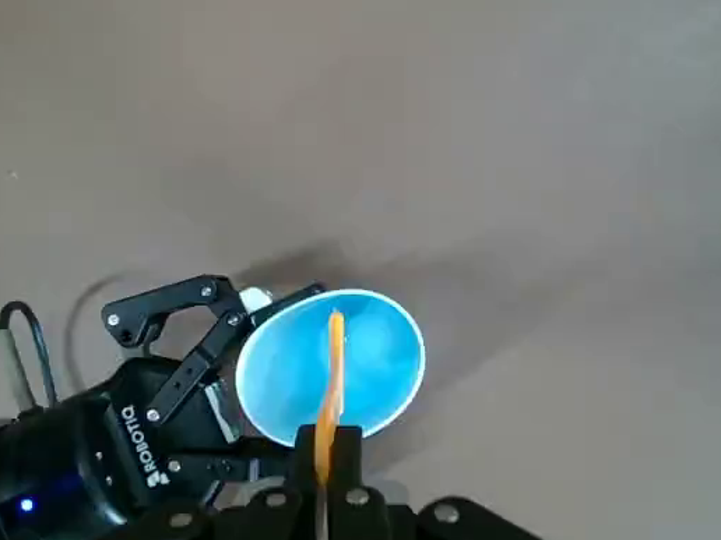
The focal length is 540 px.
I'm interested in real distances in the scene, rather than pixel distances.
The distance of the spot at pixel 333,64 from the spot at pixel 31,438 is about 10 inches.
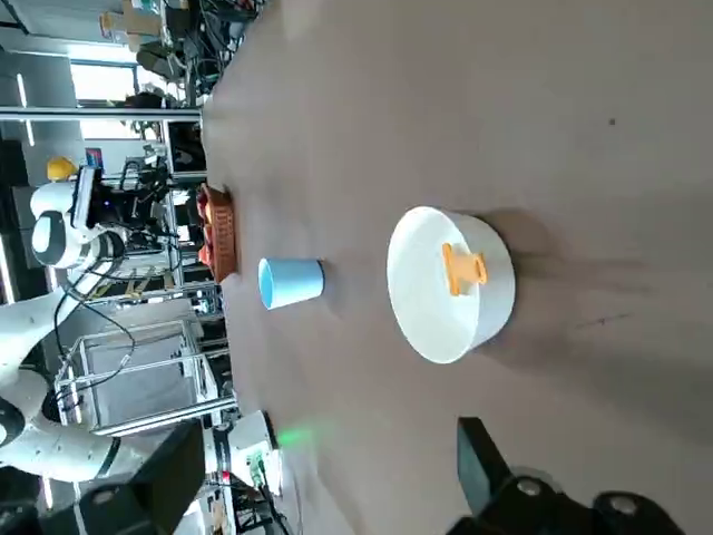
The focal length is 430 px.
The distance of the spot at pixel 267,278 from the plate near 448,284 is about 15 inches.
